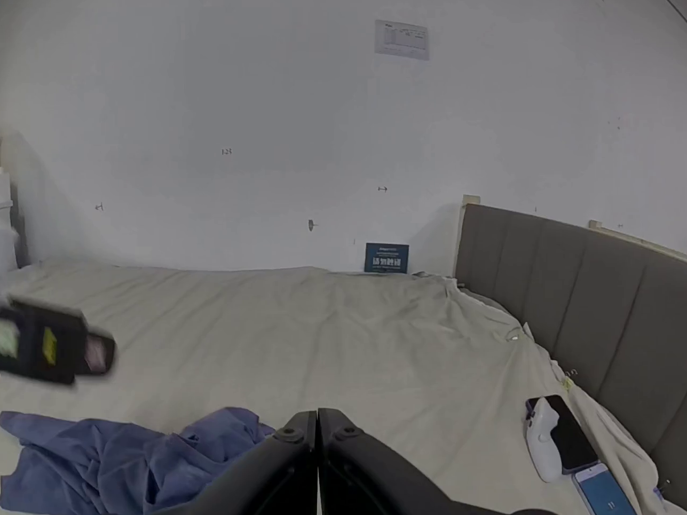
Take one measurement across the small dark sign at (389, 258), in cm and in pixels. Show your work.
Actual size ≈ 17.6 cm
Endpoints: (365, 257), (407, 259)
Apparent size = √((407 − 365)² + (259 − 257)²) = 42 px
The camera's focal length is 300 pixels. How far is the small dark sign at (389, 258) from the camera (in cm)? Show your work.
Distance from the camera = focal length × actual size ÷ apparent size = 300 × 17.6 ÷ 42 = 125.7 cm
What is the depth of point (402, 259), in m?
1.211
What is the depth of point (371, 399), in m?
0.470
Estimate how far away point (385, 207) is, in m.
1.150
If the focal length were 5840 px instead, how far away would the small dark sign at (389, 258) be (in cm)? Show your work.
Distance from the camera = focal length × actual size ÷ apparent size = 5840 × 17.6 ÷ 42 = 2447.2 cm
